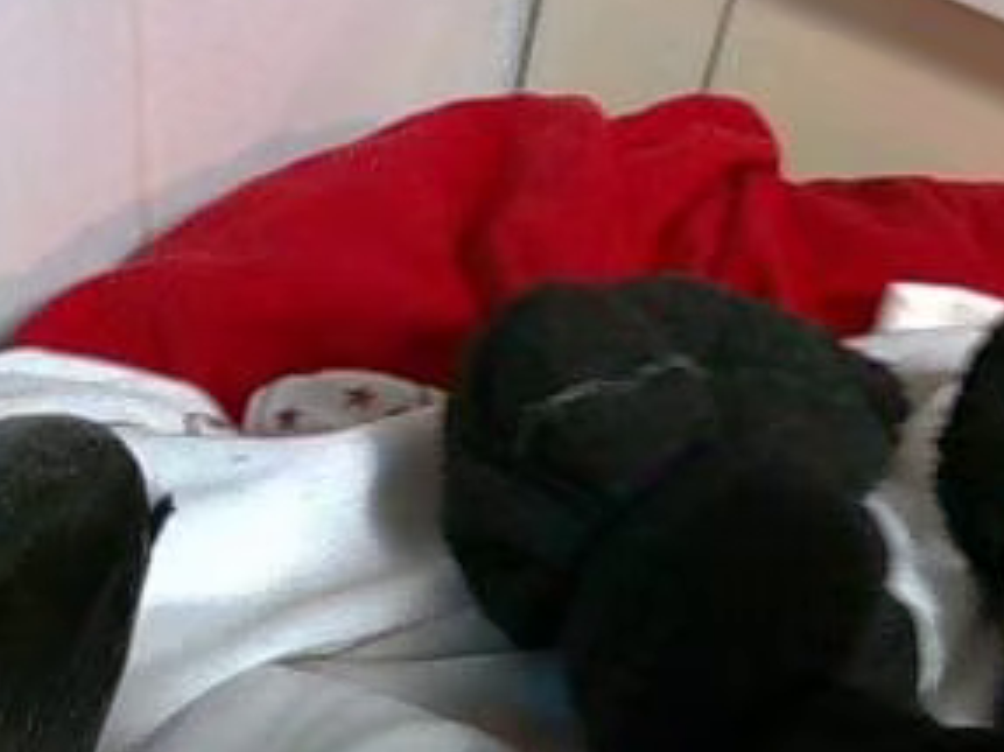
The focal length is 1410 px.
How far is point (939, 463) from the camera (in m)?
0.178
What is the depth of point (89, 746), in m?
0.097
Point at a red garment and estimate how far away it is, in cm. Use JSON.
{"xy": [362, 257], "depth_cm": 26.5}
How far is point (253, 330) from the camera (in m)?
0.249
